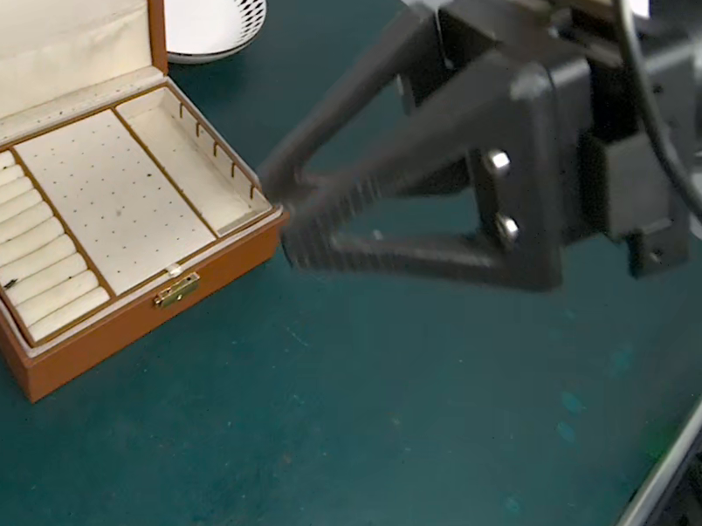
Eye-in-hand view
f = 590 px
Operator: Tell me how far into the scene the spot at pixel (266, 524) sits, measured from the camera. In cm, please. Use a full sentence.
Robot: The distance from the camera to the spot at pixel (266, 524) is 39.3 centimeters.
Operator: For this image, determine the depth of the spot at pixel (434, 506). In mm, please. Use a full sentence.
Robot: Relative to the camera, the spot at pixel (434, 506) sits at a depth of 449 millimeters.
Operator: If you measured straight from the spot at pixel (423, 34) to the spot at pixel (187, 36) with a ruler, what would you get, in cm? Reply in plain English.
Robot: Straight-line distance, the spot at pixel (423, 34) to the spot at pixel (187, 36): 48.7 centimeters.
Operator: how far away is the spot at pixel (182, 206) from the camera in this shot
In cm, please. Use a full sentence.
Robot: The spot at pixel (182, 206) appears at a camera distance of 42.8 centimeters.
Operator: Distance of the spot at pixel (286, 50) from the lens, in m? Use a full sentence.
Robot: The z-distance from the camera to the spot at pixel (286, 50) is 0.677 meters.
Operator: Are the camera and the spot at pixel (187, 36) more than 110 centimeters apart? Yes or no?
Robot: no
